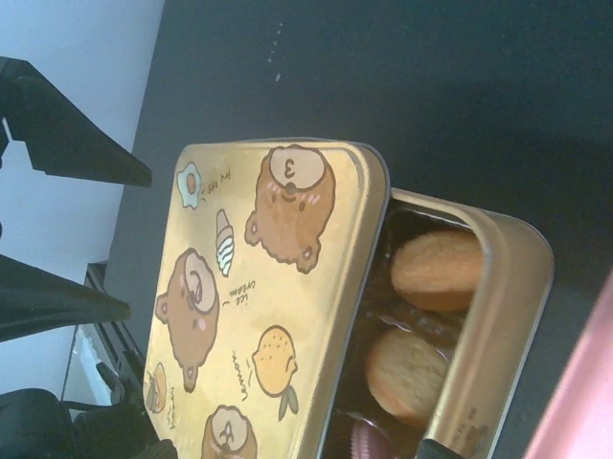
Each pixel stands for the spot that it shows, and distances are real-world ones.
**Give me the direct distance from pixel <607, 75> to pixel <136, 153>.**
Going straight from pixel <607, 75> to pixel <136, 153> covers 0.48 metres.

**Okay, pixel <136, 153> versus pixel <587, 410>: which one's closer to the camera?**
Checking pixel <136, 153> against pixel <587, 410>, the one with less depth is pixel <587, 410>.

**Tell me which of pixel <100, 192> and pixel <478, 263> is more distant from the lens.**
From the camera's viewpoint, the farther of pixel <100, 192> and pixel <478, 263> is pixel <100, 192>.

**Give the 3D distance separating pixel <587, 410> and pixel <277, 272>.**
Straight-line distance, pixel <587, 410> to pixel <277, 272>: 0.13 metres.

**In this picture, how far from the camera is pixel <607, 75>?**
Looking through the camera, pixel <607, 75> is about 0.16 metres away.

**Camera-to-pixel <452, 282> range?**
The camera depth at pixel <452, 282> is 0.16 metres.

**What distance is there between pixel <478, 263> and pixel <100, 192>?**
The distance of pixel <478, 263> from pixel <100, 192> is about 0.57 metres.

